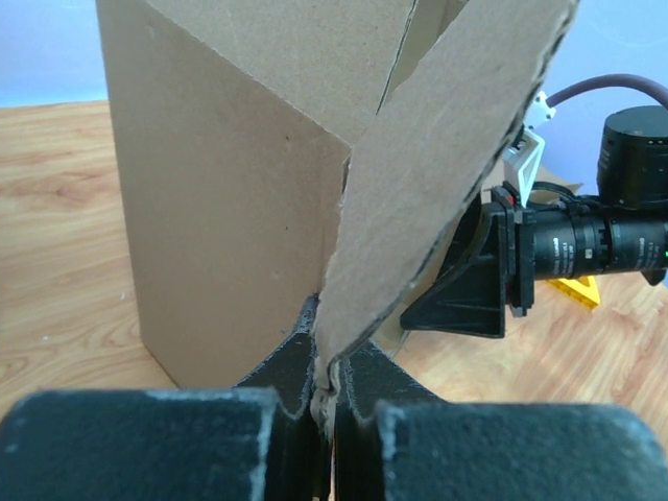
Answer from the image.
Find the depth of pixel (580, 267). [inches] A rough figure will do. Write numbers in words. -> thirteen inches
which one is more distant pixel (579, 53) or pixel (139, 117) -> pixel (579, 53)
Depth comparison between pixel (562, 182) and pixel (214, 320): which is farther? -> pixel (562, 182)
